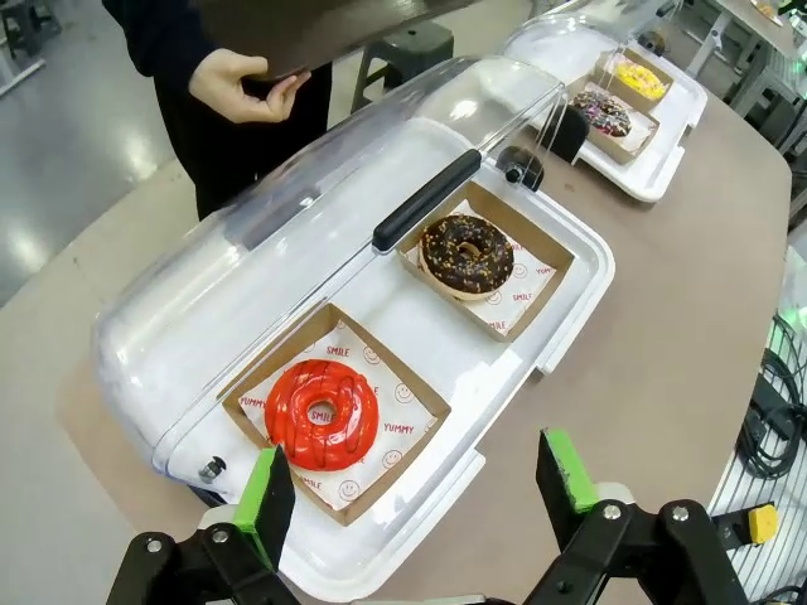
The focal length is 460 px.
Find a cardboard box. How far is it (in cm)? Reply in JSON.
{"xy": [486, 204], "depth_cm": 48.5}
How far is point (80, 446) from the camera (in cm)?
34.5
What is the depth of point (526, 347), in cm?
42.8
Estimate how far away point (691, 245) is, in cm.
53.5
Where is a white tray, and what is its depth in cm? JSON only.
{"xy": [646, 177], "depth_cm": 56.1}
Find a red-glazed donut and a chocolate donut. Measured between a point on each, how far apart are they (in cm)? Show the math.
Red-glazed donut: at (332, 446), depth ≈ 34.2 cm
Chocolate donut: at (463, 251), depth ≈ 45.3 cm
Offset across the image ≈ 20.2 cm
Depth offset = 45.3 − 34.2 = 11.1 cm
Straight-line distance = √(offset across the image² + depth offset²) = √(20.2² + 11.1²) = 23.0 cm
